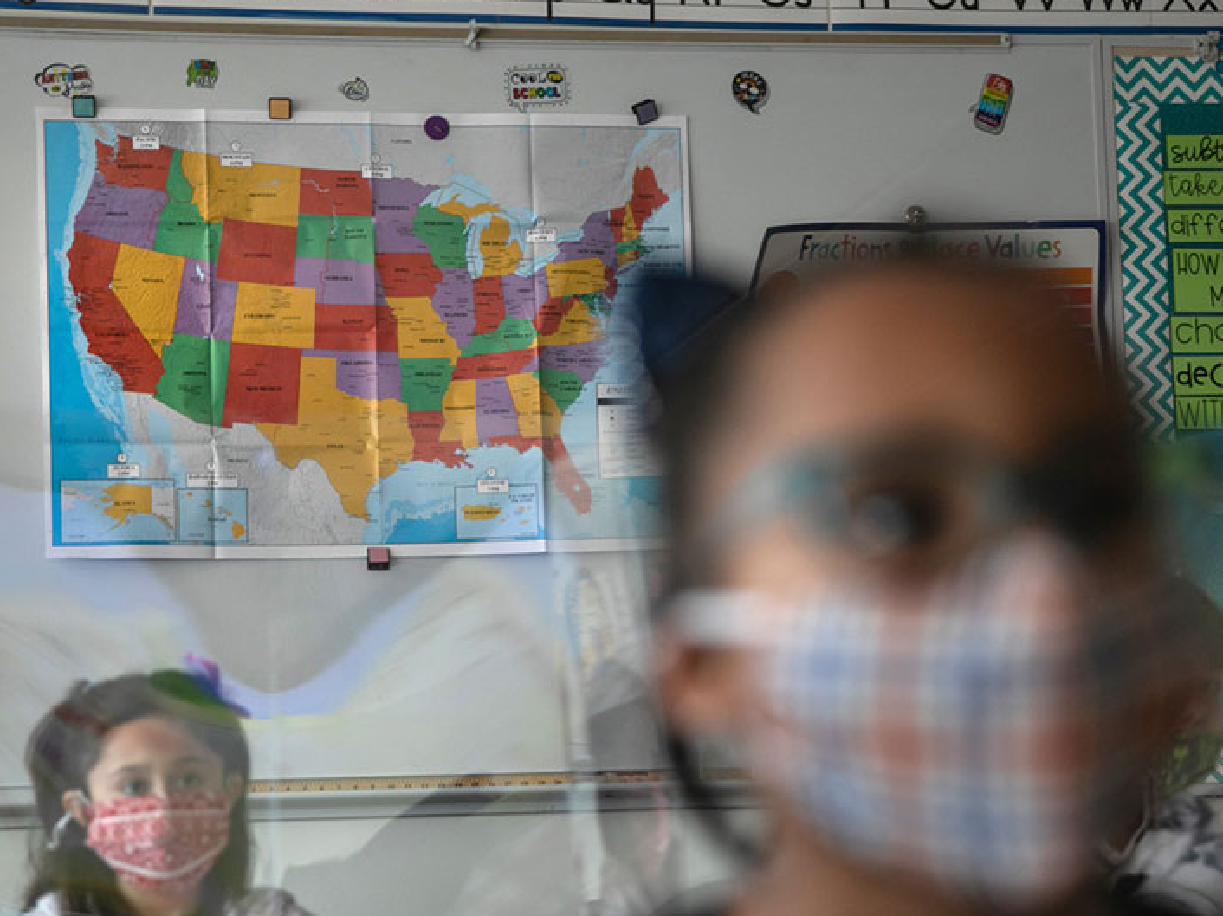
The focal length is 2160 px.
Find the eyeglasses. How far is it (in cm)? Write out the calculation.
Pixel: (939, 499)
Edges: (704, 523), (1144, 489)
Size in the image = √((1144 − 704)² + (523 − 489)²) = 441 px
Actual size ≈ 12.8 cm
Distance from the camera = focal length × actual size ÷ size in the image = 2160 × 12.8 ÷ 441 = 62.7 cm
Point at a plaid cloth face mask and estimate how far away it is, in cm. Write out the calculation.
Pixel: (948, 717)
Edges: (685, 634), (1138, 748)
Size in the image = √((1138 − 685)² + (748 − 634)²) = 467 px
Actual size ≈ 13.7 cm
Distance from the camera = focal length × actual size ÷ size in the image = 2160 × 13.7 ÷ 467 = 63.4 cm
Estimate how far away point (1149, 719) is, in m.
0.639
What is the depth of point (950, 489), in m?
0.623
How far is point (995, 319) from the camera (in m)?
0.629
